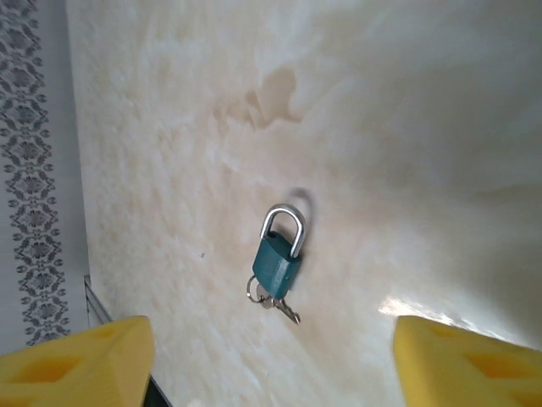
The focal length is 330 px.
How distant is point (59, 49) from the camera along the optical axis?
568mm

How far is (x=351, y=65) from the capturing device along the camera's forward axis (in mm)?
128

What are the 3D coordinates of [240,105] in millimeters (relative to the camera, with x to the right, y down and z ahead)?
(-17, -57, 187)

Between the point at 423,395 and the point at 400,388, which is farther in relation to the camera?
the point at 400,388

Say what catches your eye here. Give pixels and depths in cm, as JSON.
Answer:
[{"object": "shackle", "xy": [284, 223], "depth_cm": 16.7}]

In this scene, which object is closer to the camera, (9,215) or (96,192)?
(96,192)

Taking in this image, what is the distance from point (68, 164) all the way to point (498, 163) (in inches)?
26.27

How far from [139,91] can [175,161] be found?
0.098m

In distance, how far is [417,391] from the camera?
8.0cm

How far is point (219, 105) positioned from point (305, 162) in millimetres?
81

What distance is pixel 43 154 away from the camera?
575 mm

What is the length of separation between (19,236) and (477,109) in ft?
2.272

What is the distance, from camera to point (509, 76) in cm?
8.9

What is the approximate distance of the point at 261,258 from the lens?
16.8 cm

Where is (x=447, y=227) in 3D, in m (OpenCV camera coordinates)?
(0.057, 0.007, 0.106)

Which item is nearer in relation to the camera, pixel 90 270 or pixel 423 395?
pixel 423 395

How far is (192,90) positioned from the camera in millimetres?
229

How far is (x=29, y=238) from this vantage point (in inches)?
22.83
